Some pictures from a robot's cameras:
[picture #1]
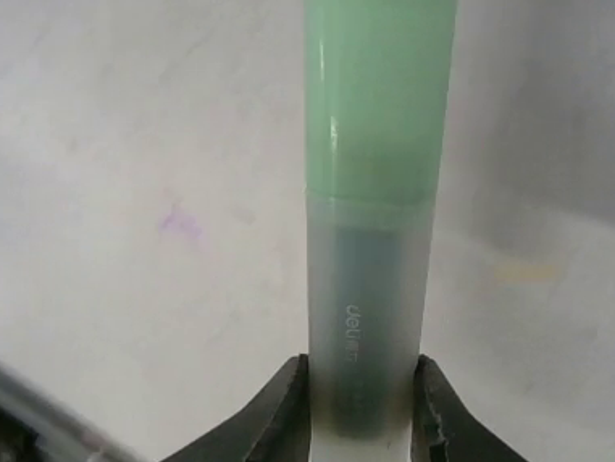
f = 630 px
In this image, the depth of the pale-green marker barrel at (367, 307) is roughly 4.7 inches.
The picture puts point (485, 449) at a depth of 3.4 inches.
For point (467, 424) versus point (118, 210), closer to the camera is point (467, 424).
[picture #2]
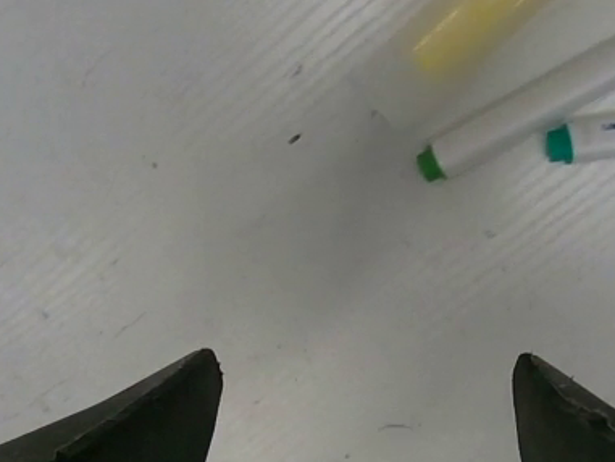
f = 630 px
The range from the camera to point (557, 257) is 8.5 inches.
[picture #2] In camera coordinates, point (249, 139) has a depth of 8.8 inches.
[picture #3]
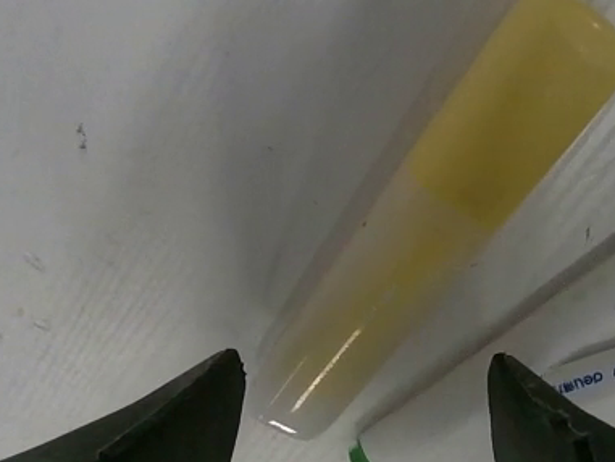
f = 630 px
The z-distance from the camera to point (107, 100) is 5.6 inches.
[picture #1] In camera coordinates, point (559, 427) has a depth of 8.4 inches.
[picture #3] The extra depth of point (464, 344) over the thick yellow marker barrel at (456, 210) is 1.3 inches.
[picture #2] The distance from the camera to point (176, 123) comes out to 9.0 inches.
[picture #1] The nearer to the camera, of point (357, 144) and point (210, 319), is point (357, 144).
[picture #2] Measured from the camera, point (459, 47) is 7.6 inches away.
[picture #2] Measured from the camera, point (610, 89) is 7.6 inches away.
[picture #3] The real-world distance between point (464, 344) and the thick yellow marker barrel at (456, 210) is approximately 1.9 inches.
